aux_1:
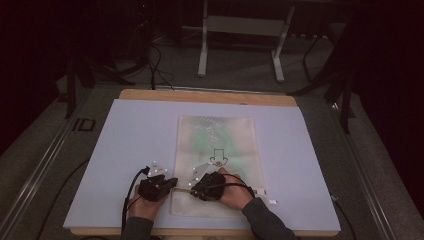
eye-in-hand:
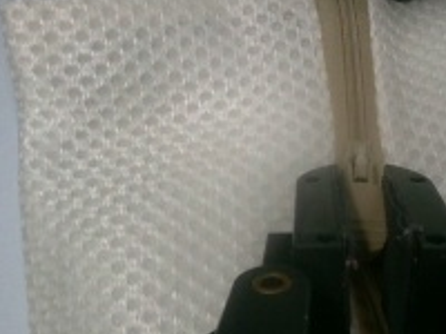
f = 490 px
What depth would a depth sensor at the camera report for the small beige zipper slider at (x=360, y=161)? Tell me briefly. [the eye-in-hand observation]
Roughly 3.9 in.
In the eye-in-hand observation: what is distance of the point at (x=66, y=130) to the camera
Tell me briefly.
Depth: 5.1 in.
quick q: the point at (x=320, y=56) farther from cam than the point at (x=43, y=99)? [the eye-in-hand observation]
No.
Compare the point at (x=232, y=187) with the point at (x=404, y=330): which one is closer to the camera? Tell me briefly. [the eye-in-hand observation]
The point at (x=404, y=330).
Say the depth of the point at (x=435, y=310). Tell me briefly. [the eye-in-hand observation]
I'd say 2.7 in.
